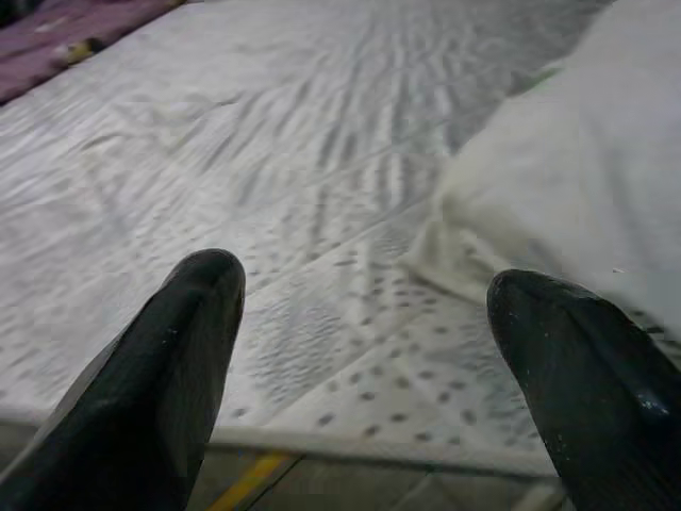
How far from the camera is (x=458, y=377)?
0.27 meters

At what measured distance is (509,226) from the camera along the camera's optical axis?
0.26 meters

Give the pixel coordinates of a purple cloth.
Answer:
(64, 32)

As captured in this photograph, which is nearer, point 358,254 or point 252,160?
point 358,254

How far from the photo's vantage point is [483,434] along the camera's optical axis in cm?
23.8

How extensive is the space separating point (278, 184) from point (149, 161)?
0.20 metres

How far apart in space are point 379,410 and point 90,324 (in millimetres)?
239

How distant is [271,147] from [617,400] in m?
0.51

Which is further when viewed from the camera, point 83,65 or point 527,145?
point 83,65

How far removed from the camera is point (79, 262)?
1.327 feet

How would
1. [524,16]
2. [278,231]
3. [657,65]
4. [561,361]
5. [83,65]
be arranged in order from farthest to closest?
[83,65] → [524,16] → [278,231] → [657,65] → [561,361]

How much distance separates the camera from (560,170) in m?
0.24

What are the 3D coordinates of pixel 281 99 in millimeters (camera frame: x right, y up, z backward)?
(-90, 230, -644)

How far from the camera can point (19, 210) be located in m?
0.49

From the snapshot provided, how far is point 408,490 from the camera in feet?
0.78

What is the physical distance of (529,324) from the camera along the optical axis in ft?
0.28

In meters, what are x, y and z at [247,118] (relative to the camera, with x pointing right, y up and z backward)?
(-0.133, 0.190, -0.607)

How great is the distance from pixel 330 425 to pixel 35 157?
1.960 ft
